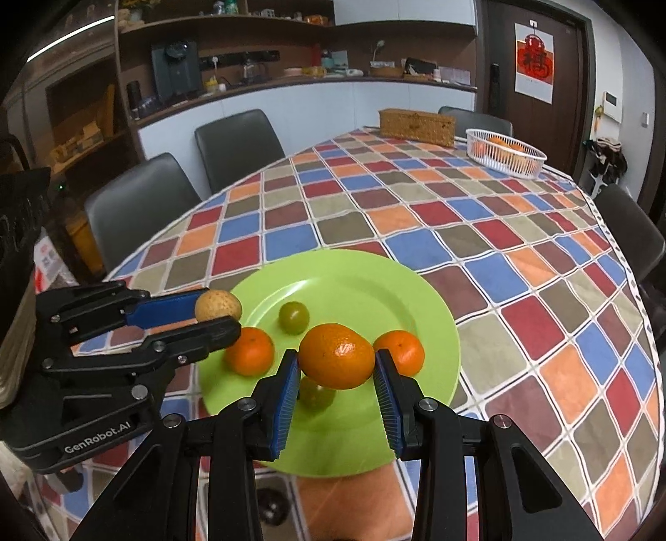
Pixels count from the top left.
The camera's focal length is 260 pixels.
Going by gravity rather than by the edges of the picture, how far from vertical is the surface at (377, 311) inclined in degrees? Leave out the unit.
86

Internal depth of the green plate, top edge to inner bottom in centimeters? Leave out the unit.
1.5

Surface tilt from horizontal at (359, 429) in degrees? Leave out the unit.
22

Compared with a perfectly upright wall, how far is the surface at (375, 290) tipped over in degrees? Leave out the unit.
67

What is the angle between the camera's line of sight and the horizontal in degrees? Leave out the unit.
41

